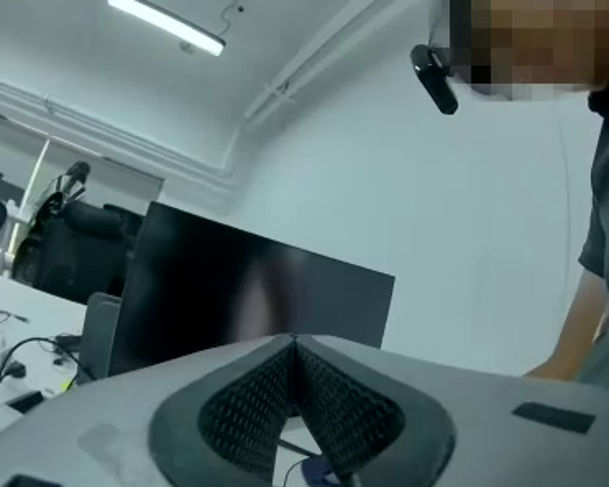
nearer the camera, the spot at x=245, y=35 or the spot at x=156, y=130 = the spot at x=245, y=35
the spot at x=314, y=84 compared to the spot at x=503, y=207, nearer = the spot at x=503, y=207
true distance the spot at x=503, y=207 to the spot at x=156, y=130 = 3.19 m
distance camera to the spot at x=296, y=135 = 2.31 m
further back: the spot at x=440, y=286 or the spot at x=153, y=172 = the spot at x=153, y=172
3D dist the spot at x=296, y=135 to the spot at x=153, y=172 = 1.86 m
real distance the spot at x=314, y=84 to the spot at x=440, y=286 = 2.33 m
